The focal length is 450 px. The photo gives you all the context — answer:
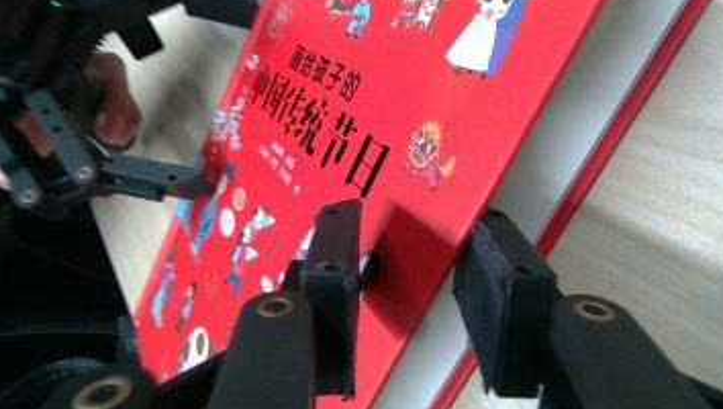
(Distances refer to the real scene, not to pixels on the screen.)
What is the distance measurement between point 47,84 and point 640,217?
232mm

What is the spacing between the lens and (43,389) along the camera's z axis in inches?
13.68

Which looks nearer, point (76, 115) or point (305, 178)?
point (305, 178)

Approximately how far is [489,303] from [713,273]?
0.057 metres

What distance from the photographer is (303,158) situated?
16.0 centimetres

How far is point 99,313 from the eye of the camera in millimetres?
452

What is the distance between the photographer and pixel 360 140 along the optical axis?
127 mm

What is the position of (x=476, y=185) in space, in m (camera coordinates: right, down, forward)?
(0.023, -0.004, 0.089)

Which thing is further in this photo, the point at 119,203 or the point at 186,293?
the point at 119,203

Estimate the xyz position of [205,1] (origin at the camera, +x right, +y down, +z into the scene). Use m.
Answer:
(-0.078, -0.102, 0.222)

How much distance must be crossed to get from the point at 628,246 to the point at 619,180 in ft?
0.053

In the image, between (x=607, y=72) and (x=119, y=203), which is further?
(x=119, y=203)

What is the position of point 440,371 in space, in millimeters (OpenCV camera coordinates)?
(23, 49, 129)

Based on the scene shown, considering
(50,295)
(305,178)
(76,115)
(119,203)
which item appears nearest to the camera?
(305,178)

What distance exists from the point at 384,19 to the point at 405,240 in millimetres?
70

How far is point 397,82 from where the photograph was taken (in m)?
0.116

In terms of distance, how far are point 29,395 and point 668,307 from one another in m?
0.428

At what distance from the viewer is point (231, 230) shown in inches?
7.41

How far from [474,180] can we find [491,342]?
3.2cm

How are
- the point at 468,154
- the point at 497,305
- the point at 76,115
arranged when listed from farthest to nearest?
the point at 76,115, the point at 468,154, the point at 497,305

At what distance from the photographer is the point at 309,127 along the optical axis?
0.161m

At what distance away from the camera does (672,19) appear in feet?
0.344

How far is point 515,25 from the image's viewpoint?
0.089m
